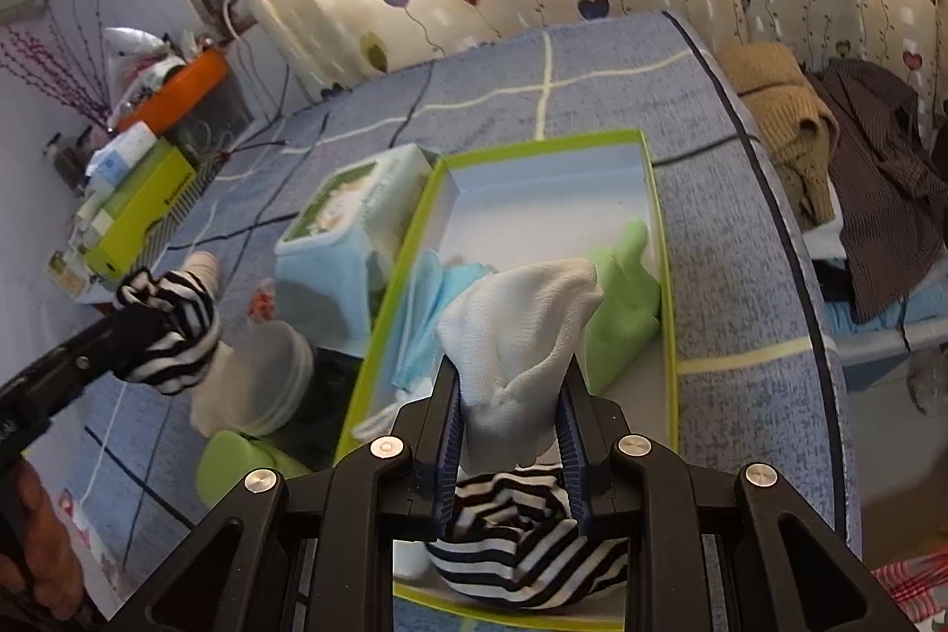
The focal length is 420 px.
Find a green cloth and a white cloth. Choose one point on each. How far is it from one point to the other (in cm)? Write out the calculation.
Green cloth: at (621, 324), depth ≈ 18.8 cm
White cloth: at (511, 334), depth ≈ 10.8 cm
Offset in the image plane ≈ 5.3 cm
Depth offset = 18.8 - 10.8 = 8.0 cm
Straight-line distance = sqrt(offset in the image plane^2 + depth offset^2) = sqrt(5.3^2 + 8.0^2) = 9.6 cm
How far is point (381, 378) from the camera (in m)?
0.215
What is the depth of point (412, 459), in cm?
7.6
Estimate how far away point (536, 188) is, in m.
0.306
